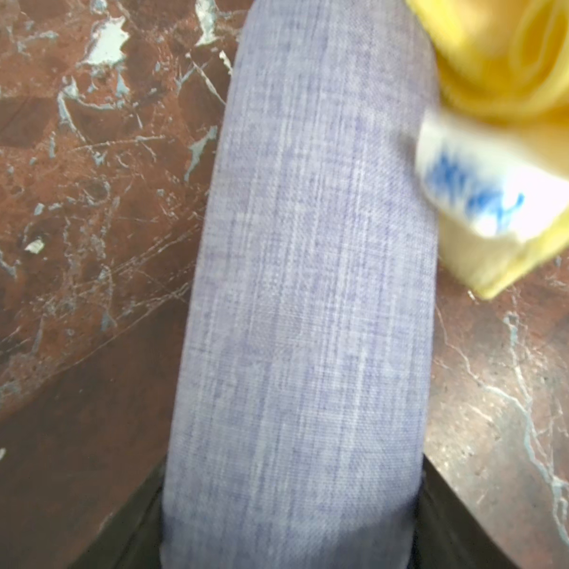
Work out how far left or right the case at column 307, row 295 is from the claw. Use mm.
3 mm to the right

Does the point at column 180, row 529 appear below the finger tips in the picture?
yes

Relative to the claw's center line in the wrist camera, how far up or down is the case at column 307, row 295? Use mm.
55 mm up

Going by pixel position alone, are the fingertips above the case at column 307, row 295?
no

